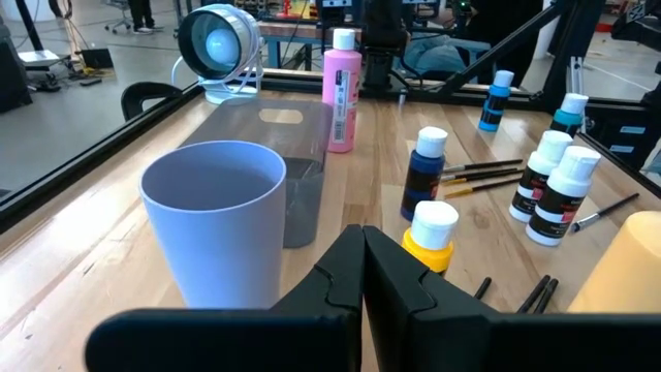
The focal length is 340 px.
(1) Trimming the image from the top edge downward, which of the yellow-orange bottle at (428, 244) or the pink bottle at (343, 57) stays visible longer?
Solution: the yellow-orange bottle
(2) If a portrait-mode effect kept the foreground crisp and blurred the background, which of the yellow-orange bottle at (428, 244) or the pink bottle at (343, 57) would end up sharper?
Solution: the yellow-orange bottle
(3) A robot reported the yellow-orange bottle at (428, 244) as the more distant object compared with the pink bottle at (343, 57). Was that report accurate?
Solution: no
